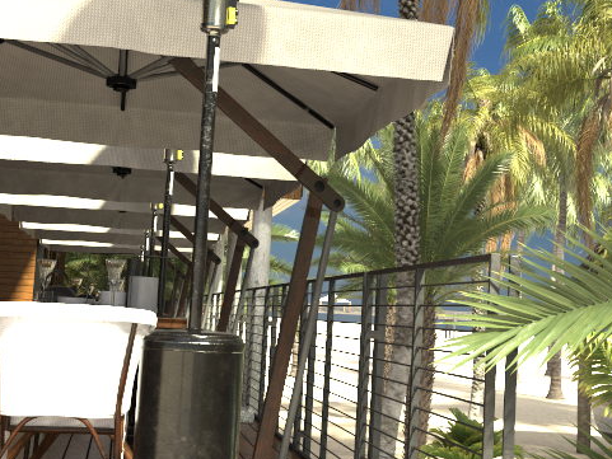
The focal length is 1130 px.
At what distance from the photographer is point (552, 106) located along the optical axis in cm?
2287

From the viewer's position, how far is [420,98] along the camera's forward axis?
4.57 meters

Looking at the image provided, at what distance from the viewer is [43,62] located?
5818 mm

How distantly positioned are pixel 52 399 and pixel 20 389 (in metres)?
0.11

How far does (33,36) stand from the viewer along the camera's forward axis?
387 cm

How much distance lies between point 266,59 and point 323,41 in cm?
22

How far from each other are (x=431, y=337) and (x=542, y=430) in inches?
423

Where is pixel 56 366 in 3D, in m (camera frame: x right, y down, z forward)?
(-0.83, 0.46, 3.87)

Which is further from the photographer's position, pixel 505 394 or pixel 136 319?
pixel 136 319

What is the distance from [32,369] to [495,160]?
56.5 feet

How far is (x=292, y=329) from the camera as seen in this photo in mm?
5113

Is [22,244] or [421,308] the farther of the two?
[22,244]

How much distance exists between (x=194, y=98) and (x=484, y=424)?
11.2ft

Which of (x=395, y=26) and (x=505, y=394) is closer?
(x=505, y=394)

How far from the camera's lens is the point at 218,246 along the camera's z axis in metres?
32.5

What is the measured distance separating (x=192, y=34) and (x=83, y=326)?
1066 millimetres

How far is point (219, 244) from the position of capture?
32530 mm

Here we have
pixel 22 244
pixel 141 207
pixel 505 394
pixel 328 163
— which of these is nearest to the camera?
pixel 505 394

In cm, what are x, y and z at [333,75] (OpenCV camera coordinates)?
(14, -74, 541)

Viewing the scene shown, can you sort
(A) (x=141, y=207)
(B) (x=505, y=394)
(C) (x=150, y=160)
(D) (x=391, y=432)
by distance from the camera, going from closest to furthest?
(B) (x=505, y=394), (C) (x=150, y=160), (A) (x=141, y=207), (D) (x=391, y=432)

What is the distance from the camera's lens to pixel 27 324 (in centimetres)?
383

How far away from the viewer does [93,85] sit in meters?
6.05

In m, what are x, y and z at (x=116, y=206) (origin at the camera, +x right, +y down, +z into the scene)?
(-1.74, -0.21, 10.55)
